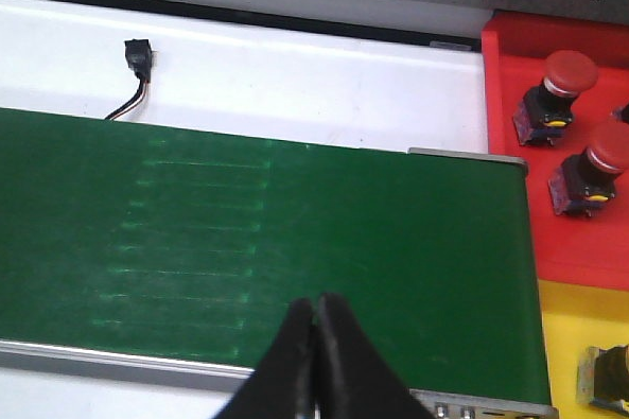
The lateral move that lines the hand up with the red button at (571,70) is 17.5 cm to the right.
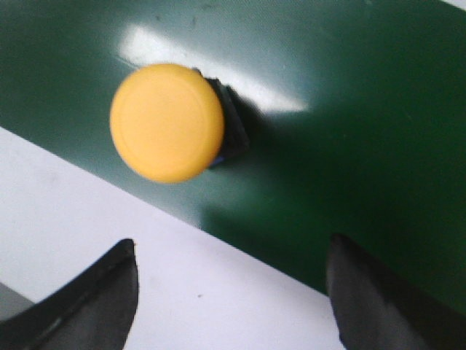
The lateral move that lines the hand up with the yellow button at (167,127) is 2.4 cm to the left.
